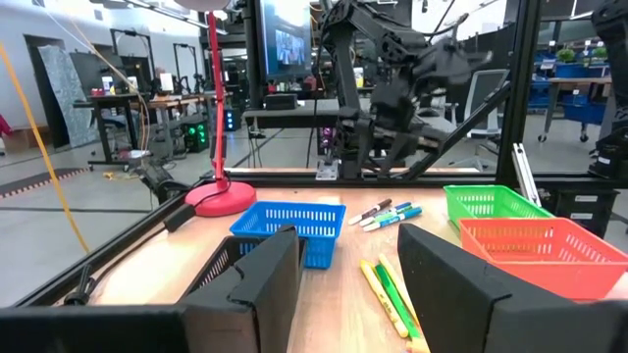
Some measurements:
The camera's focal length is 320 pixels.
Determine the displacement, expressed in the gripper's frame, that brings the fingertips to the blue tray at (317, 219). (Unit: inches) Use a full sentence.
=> The fingertips will meet the blue tray at (317, 219) after a gripper-frame move of 0.4 inches left, 7.2 inches down and 14.7 inches forward.
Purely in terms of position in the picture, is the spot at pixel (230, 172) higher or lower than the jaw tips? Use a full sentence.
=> In the picture, the spot at pixel (230, 172) appears higher than the jaw tips.
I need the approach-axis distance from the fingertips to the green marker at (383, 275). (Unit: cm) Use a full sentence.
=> The forward distance from the fingertips along the tool axis to the green marker at (383, 275) is 25.0 centimetres.
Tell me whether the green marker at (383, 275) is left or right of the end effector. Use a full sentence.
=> From the hand's current position, the green marker at (383, 275) is to the right.
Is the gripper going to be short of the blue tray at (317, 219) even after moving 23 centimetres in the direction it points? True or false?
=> True.
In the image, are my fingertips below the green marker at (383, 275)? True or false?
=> False.
